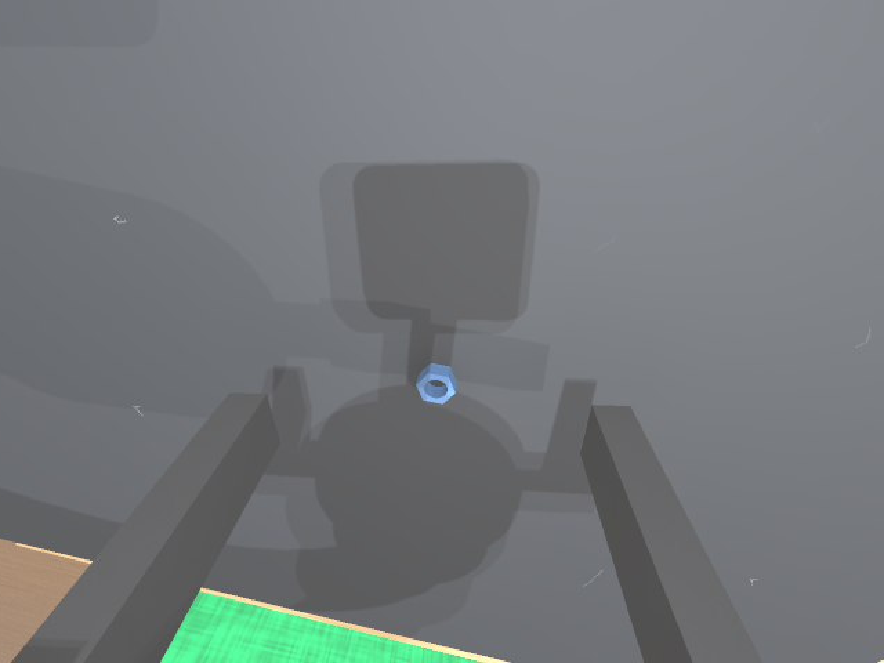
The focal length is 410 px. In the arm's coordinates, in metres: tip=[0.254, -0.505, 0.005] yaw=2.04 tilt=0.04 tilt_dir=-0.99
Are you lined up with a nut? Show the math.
Nut: at (437, 391)
Going straight down, the gripper lands at: (436, 379)
Gap right in the picture ≈ -0.001 m
Gap up in the picture ≈ -0.008 m
Picture right, in the arm's axes = (cos(yaw), sin(yaw)) = (cos(2.04), sin(2.04)) = (-0.452, 0.892)
Picture up, in the arm's axes = (-sin(yaw), cos(yaw)) = (-0.892, -0.452)
Move = gap right × picture right + gap up × picture up = -0.001 × (-0.452, 0.892) + (-0.008) × (-0.892, -0.452) = (0.008, 0.003) m
Target = tip + move = (0.254, -0.505) + (0.008, 0.003) = (0.262, -0.502) m
Length of the move = √(0.008² + 0.003²) = 0.009 m
Lined up (within 0.02 m)? 0.009 < 0.02, so yes
